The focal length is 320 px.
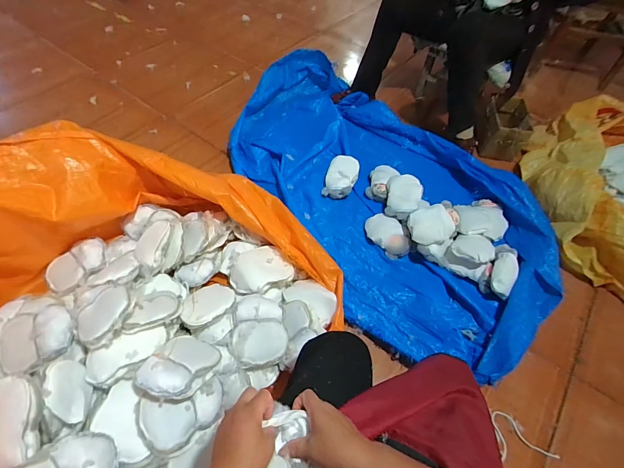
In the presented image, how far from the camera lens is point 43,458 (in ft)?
1.92

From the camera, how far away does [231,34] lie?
6.027ft

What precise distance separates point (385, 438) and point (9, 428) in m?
0.69

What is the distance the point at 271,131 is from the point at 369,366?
1.06 meters

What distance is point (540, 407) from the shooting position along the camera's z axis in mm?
846

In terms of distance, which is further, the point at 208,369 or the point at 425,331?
the point at 425,331

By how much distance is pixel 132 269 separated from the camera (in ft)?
2.90

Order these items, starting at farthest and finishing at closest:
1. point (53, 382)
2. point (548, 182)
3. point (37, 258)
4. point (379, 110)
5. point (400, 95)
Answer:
point (400, 95)
point (379, 110)
point (548, 182)
point (37, 258)
point (53, 382)

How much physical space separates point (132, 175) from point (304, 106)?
796 millimetres

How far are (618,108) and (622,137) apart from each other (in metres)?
0.23

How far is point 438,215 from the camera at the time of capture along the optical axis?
3.368 ft

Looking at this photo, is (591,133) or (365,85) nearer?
(591,133)

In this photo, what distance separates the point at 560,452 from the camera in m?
0.80

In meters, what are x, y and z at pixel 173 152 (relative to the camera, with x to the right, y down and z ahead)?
(-0.572, -0.335, 1.318)

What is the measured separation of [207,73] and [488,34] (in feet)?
4.13

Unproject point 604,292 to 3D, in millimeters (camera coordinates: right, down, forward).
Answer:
(1099, 220, 1202)

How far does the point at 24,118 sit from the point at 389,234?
64.31 inches

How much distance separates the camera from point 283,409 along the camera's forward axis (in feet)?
1.60

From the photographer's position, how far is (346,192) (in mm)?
1165

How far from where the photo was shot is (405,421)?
0.53 m

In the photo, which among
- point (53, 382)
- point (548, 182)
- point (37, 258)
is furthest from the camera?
point (548, 182)

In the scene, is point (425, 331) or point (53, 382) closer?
point (53, 382)

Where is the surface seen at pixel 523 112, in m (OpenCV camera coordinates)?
(0.782, -0.449, 1.186)
